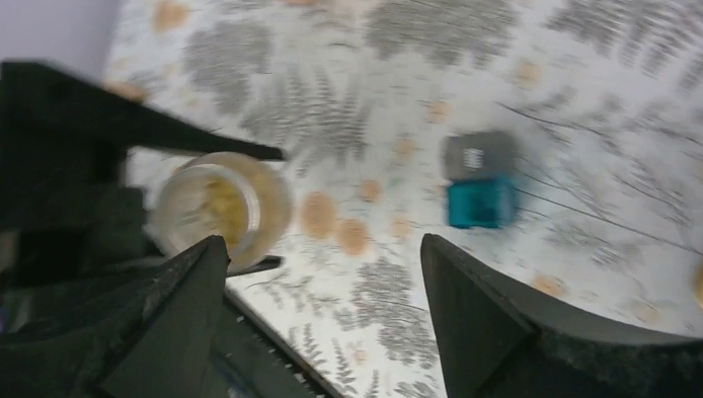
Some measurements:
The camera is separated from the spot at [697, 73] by 0.23 m.
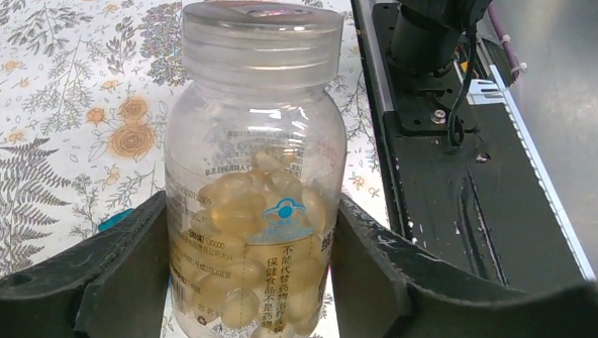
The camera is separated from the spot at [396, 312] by 0.08 m.
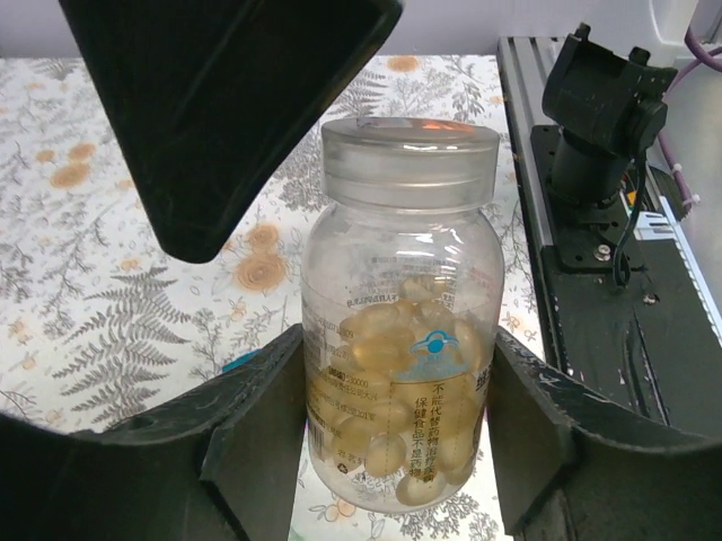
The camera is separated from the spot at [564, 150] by 0.41 m.
